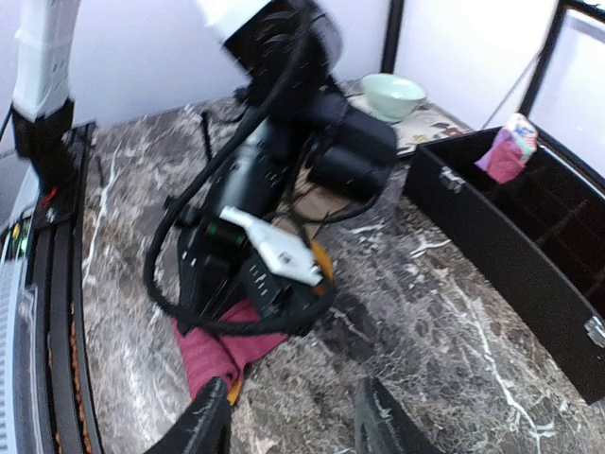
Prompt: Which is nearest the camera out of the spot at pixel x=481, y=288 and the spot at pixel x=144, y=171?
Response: The spot at pixel x=481, y=288, by the look of it.

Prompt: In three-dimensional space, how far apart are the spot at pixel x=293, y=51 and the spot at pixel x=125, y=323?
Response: Around 265mm.

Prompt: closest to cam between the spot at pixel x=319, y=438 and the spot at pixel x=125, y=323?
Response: That would be the spot at pixel x=319, y=438.

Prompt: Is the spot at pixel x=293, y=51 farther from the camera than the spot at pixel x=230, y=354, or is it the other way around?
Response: It would be the spot at pixel x=230, y=354.

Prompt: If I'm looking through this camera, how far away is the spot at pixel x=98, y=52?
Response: About 478mm.

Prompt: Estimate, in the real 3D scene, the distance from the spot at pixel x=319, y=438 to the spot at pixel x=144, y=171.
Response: About 401mm apart.

